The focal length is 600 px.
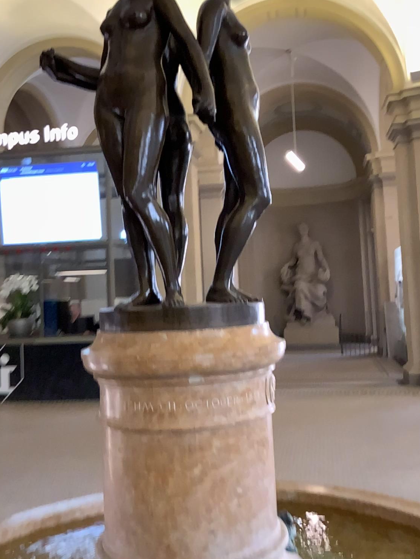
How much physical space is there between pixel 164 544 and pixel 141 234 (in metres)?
0.72

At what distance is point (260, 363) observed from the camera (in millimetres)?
1474

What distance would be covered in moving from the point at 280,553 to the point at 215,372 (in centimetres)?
54

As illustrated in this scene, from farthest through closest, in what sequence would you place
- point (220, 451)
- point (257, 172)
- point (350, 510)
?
1. point (350, 510)
2. point (257, 172)
3. point (220, 451)

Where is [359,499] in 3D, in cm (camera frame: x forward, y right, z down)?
(223, 55, 81)

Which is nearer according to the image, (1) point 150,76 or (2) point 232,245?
(1) point 150,76

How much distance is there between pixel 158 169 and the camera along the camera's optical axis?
172cm

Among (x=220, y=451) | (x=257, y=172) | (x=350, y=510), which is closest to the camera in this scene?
(x=220, y=451)

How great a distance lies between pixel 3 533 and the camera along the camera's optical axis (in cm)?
216

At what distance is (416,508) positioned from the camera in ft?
6.86

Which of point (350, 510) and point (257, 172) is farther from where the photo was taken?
point (350, 510)

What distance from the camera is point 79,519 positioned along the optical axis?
7.48 feet

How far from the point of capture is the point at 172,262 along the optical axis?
4.93 feet

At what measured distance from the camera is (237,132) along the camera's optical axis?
60.3 inches

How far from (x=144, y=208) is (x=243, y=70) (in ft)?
1.55

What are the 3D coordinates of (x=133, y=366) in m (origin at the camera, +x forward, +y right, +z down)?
(1.40, -0.18, 0.20)

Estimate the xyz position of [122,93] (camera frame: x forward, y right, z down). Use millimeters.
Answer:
(1469, -216, -458)

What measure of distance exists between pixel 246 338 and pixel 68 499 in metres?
1.37

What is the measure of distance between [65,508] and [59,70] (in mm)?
1589

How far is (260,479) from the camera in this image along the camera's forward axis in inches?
58.9

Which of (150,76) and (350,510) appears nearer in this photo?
(150,76)

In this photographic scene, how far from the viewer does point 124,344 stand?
4.59ft

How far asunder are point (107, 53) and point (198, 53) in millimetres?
225
